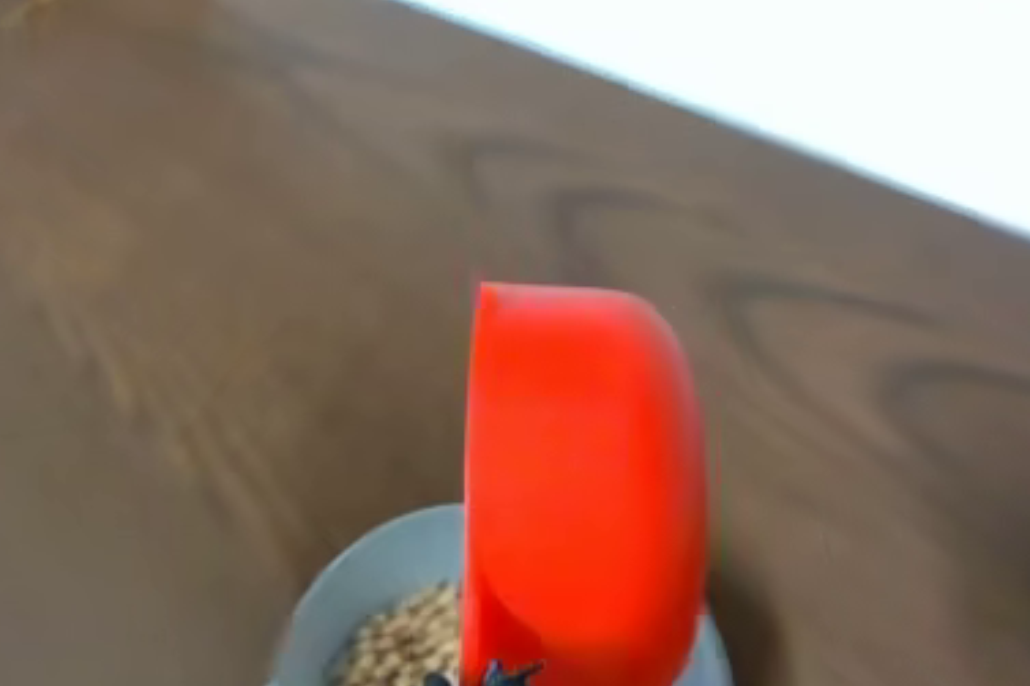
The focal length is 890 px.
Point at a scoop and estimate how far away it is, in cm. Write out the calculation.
Pixel: (583, 433)
Edges: (467, 499), (702, 503)
Apparent size = sqrt((702 - 467)**2 + (503 - 499)**2) = 235 px
Physical size ~ 2.9 cm
Distance = focal length * physical size / apparent size = 890 * 2.9 / 235 = 11.0 cm
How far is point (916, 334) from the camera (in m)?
0.39
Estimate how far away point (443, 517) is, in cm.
31.0
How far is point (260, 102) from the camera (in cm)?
62.6
